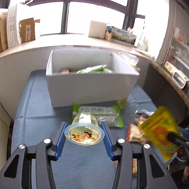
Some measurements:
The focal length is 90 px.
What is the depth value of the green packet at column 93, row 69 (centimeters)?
about 34.6 cm
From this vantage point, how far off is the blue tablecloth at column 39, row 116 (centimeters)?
about 22.3 cm
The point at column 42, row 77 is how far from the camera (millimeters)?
about 361 mm
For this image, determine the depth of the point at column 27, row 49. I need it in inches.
about 12.0 in
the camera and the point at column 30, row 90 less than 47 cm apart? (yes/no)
yes
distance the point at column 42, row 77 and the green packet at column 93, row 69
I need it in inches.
about 9.3 in
